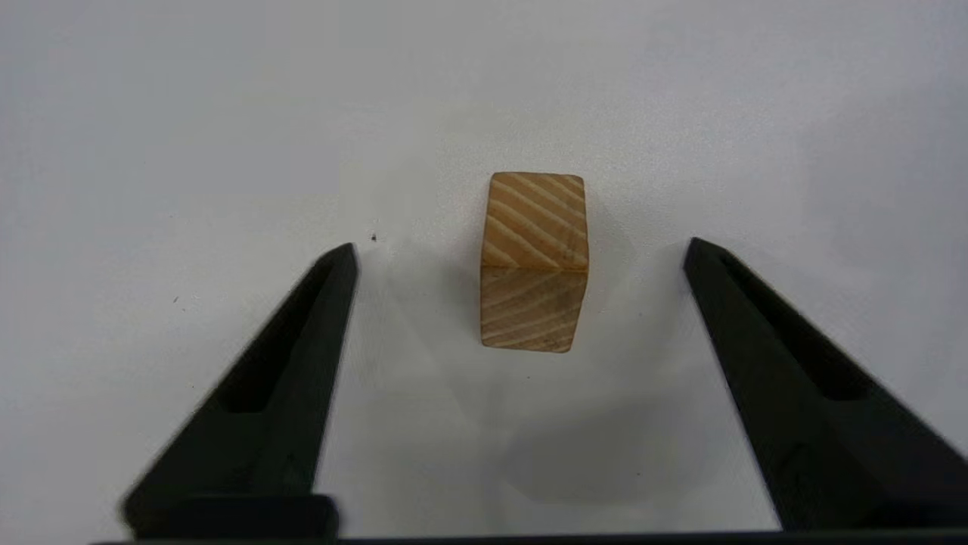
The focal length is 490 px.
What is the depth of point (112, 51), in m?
0.14
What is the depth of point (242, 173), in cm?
13.8
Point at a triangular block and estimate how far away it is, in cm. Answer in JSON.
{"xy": [536, 260], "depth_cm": 11.1}
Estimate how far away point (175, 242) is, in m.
0.14
